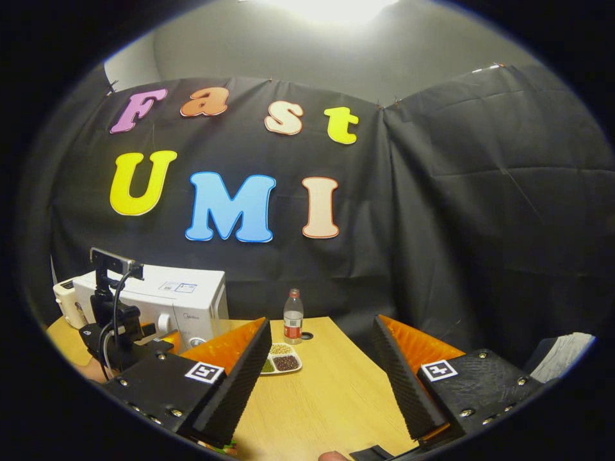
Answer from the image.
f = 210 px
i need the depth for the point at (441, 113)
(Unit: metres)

Its depth is about 0.595 m.

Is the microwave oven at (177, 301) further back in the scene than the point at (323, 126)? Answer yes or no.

no

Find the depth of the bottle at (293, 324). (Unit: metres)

0.556 m, roughly.

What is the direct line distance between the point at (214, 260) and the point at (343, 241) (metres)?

Approximately 0.532 m.

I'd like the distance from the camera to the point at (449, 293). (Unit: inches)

The depth is 22.1 in.

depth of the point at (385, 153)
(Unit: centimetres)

90.2 cm.

